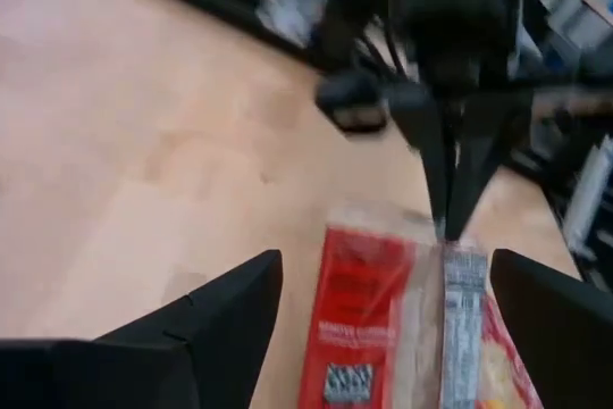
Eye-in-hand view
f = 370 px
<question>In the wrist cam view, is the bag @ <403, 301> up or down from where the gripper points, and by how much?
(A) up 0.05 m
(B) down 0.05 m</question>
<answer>(B)</answer>
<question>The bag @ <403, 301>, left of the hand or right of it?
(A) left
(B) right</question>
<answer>(B)</answer>
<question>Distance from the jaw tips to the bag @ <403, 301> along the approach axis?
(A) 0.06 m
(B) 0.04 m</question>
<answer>(A)</answer>
